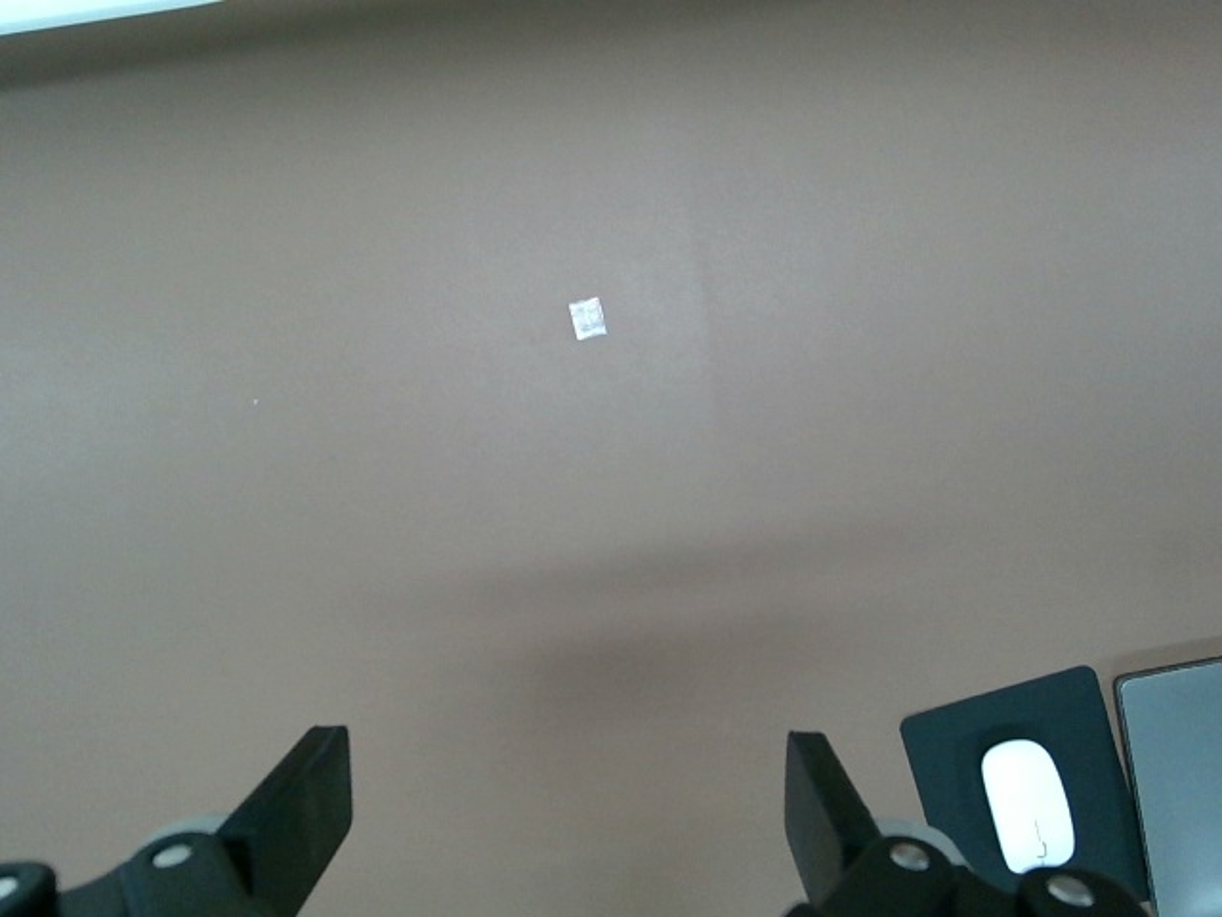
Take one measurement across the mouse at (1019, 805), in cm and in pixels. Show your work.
Physical size ≈ 5.8 cm
Edge pixels: (992, 813), (1064, 794)
Size in the image = √((1064 − 992)² + (813 − 794)²) = 74 px
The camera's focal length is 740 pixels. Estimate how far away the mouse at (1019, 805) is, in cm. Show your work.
Distance from the camera = focal length × physical size / size in the image = 740 × 5.8 / 74 = 58.0 cm
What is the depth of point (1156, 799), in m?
0.590
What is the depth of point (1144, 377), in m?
0.570
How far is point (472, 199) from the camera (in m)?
0.580
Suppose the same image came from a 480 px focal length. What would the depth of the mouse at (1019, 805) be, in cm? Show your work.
Distance from the camera = focal length × physical size / size in the image = 480 × 5.8 / 74 = 37.6 cm
